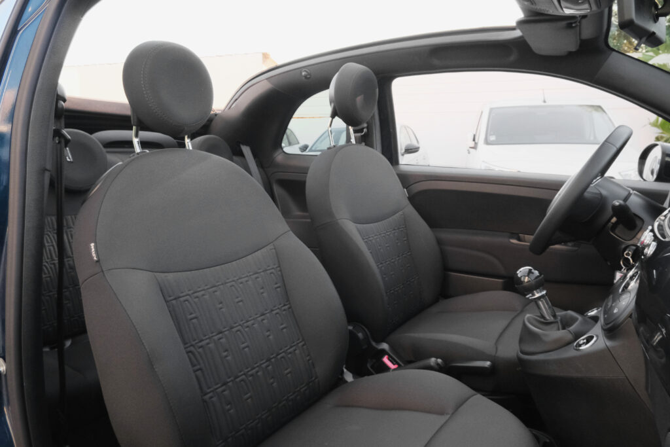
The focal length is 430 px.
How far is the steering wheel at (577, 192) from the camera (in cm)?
107.6
